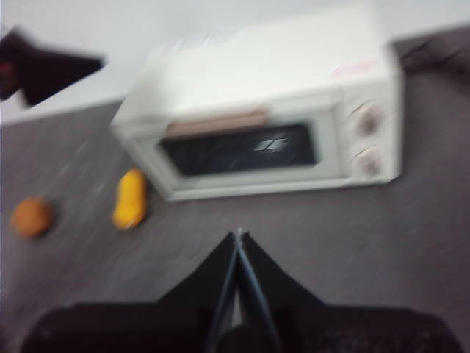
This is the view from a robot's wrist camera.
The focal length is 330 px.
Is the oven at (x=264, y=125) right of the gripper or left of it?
Right.

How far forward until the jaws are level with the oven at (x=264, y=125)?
Roughly 27.1 centimeters.

